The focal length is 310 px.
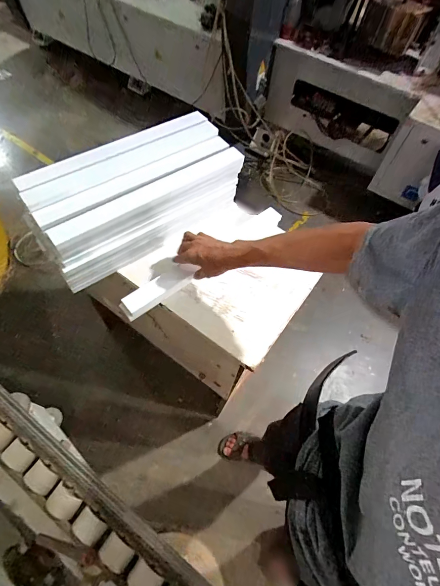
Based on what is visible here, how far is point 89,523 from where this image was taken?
35.4cm

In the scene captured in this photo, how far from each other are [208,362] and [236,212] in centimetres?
39.2

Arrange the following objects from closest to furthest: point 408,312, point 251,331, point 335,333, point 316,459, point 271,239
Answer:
point 408,312 → point 316,459 → point 271,239 → point 251,331 → point 335,333

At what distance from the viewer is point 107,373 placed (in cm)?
129.9

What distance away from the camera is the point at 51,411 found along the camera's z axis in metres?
0.709

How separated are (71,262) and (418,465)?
1.990ft

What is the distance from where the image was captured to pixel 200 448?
1216mm

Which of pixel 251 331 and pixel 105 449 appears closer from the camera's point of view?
pixel 251 331

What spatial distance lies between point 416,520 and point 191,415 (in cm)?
115.3

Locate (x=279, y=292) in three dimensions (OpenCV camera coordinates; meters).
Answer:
(0.135, -0.002, 0.714)

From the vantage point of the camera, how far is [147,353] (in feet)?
4.243

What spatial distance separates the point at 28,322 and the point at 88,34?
1.984m

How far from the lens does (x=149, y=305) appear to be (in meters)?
0.641

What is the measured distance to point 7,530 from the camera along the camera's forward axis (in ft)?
1.705

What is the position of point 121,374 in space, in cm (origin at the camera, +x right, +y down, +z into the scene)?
(-40.6, 33.5, 129.4)

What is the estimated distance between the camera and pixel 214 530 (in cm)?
106.9

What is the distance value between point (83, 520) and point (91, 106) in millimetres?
2361

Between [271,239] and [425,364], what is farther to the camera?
[271,239]

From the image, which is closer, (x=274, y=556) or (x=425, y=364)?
(x=425, y=364)

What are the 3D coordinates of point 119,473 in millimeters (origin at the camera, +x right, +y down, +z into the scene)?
(-365, 652, 1132)

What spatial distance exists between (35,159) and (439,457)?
8.494 ft

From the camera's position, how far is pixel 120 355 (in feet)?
4.292

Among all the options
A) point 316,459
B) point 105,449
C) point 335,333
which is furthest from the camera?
point 335,333
